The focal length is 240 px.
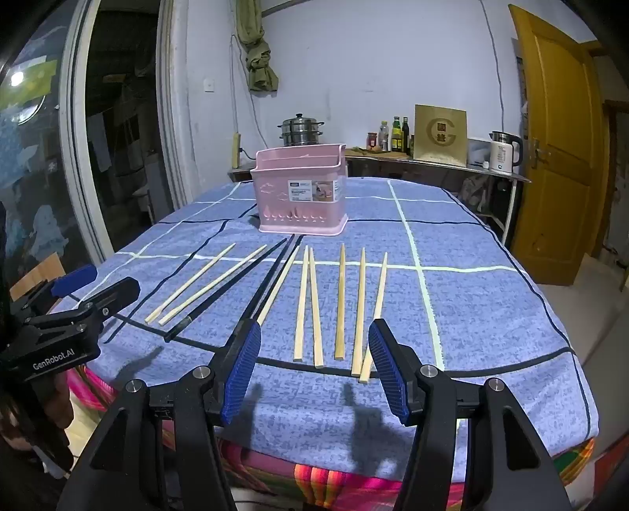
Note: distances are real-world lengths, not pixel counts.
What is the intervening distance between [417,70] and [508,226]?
3.880 ft

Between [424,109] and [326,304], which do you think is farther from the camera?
[424,109]

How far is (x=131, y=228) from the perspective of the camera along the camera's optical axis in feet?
8.613

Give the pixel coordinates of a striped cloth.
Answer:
[334,480]

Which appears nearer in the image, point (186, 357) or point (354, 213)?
point (186, 357)

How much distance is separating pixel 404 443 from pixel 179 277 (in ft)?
1.062

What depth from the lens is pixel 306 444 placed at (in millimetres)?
110

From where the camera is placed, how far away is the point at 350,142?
157.7cm

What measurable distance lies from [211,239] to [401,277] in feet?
1.017

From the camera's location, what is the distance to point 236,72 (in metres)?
1.221

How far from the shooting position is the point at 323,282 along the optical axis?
0.273m

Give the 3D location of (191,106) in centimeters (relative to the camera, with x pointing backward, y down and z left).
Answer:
(-100.8, -87.4, 67.6)

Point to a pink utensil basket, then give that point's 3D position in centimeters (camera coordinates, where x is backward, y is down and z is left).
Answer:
[301, 193], at (-36.1, -10.9, 1.8)

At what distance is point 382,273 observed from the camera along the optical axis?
0.274m

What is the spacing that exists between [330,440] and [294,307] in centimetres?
14.5

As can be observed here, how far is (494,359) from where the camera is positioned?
151 mm

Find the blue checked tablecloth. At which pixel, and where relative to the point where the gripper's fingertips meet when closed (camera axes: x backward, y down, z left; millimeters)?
(472, 299), offset (-92, 2, -173)

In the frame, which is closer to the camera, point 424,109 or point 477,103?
point 424,109

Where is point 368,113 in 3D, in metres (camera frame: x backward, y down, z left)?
(-1.419, -1.052, -0.387)

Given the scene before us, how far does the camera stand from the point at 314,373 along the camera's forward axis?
6.76 inches
